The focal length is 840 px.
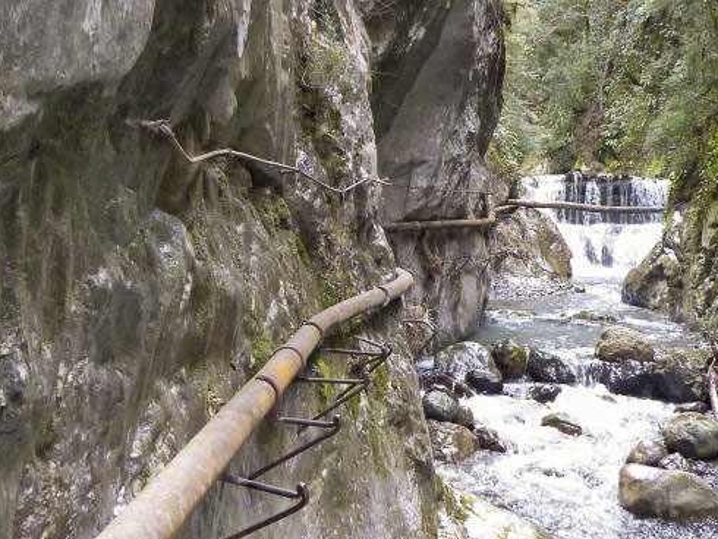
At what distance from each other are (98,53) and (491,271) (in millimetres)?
15932

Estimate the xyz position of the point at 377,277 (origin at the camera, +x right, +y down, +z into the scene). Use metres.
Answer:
(0.16, 0.07, 6.26)

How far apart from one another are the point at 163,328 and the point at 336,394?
1868 mm

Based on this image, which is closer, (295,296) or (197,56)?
(197,56)

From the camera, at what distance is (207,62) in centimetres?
331

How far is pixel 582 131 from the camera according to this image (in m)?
24.2

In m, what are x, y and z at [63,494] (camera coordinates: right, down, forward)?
(-0.79, 0.62, 2.39)

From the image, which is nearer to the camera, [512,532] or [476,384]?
[512,532]

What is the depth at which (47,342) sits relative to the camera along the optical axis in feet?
7.61

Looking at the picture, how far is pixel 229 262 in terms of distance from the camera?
369 cm

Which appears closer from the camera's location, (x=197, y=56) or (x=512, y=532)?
(x=197, y=56)

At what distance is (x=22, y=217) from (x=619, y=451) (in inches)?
289

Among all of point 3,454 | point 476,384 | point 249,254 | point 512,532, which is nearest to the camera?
point 3,454

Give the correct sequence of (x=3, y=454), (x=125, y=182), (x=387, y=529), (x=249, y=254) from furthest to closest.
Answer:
(x=387, y=529), (x=249, y=254), (x=125, y=182), (x=3, y=454)

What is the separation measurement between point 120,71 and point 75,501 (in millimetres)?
1206

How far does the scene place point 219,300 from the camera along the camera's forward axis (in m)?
3.46

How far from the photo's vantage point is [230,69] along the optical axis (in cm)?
363

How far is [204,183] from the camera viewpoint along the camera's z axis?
3682 millimetres

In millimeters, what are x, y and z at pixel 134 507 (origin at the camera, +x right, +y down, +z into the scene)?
(-587, 638, 2310)

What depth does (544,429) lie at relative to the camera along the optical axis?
9.09 m

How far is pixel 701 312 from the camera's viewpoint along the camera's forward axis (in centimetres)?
1258

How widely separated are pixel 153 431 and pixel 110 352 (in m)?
0.42

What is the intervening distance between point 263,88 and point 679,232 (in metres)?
12.1
